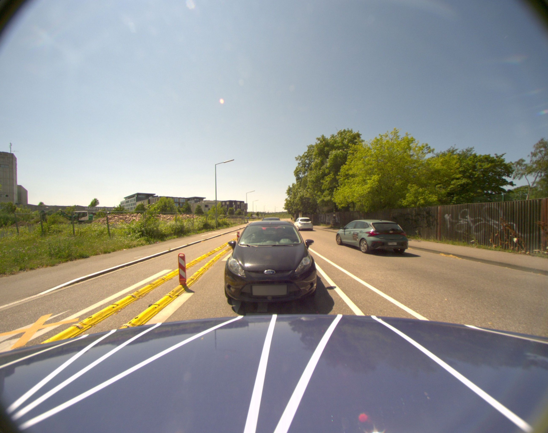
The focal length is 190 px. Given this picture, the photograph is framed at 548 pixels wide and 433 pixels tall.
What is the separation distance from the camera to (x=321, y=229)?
76.7 ft

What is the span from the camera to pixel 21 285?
196 inches

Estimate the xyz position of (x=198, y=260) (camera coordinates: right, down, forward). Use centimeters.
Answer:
(-307, 169, 770)

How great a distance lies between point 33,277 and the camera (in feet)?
18.3

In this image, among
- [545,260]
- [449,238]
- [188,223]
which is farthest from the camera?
[188,223]

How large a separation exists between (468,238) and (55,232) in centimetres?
2733

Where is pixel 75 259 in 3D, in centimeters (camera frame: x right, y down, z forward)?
(-749, 152, 723)

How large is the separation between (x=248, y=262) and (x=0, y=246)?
54.0 ft

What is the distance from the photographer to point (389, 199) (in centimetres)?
1364

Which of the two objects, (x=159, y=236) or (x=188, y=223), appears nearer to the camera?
(x=159, y=236)

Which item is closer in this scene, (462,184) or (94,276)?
(94,276)

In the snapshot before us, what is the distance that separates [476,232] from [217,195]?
23106 mm

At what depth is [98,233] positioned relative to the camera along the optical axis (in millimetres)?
13291

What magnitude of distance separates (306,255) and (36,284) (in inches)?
277

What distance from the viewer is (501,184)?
41563 mm

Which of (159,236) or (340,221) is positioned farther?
(340,221)

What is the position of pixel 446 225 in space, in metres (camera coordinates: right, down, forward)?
(9.33, 0.40, 10.45)

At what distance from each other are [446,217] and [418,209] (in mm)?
1930

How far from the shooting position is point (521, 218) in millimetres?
7472

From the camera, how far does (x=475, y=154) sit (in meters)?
44.7

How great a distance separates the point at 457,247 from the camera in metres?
9.41

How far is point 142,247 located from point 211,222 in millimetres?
14486

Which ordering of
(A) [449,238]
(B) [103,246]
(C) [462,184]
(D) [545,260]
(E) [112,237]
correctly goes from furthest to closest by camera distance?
(C) [462,184]
(E) [112,237]
(A) [449,238]
(B) [103,246]
(D) [545,260]
